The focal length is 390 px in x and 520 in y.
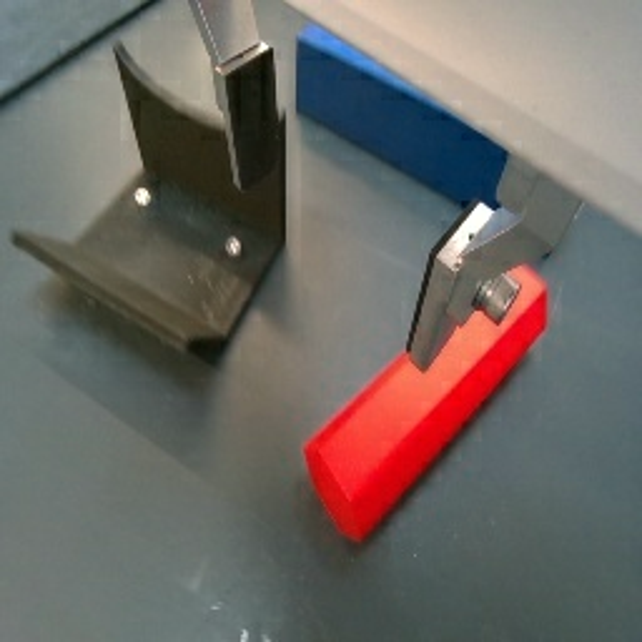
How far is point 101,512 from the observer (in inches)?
7.37

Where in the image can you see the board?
(415, 139)

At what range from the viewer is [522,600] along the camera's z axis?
0.590 ft

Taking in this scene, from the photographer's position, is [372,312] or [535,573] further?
[372,312]

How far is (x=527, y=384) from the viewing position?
23.3cm

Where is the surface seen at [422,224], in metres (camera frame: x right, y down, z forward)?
(0.082, -0.054, 0.293)

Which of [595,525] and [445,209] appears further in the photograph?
[445,209]

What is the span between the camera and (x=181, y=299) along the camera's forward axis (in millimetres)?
240

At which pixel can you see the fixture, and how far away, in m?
(164, 214), 0.273 m

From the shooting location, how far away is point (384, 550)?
187 millimetres

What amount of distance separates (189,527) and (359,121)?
257mm

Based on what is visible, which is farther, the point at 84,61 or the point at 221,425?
the point at 84,61

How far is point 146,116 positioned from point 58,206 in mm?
85

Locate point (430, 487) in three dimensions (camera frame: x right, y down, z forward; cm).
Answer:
(6.0, 6.5, 20.2)

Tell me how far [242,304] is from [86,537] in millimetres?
120

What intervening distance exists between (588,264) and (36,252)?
360 millimetres

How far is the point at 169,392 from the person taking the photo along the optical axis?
0.218 metres

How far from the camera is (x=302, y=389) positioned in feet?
0.735

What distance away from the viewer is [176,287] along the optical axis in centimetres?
24.4
